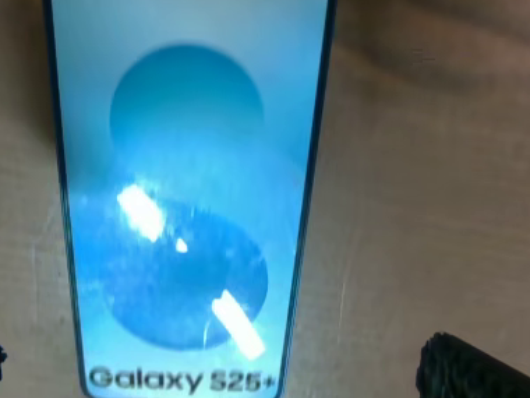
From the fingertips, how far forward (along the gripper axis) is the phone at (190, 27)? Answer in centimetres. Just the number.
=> 5.4
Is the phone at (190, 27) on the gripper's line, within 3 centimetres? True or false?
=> False
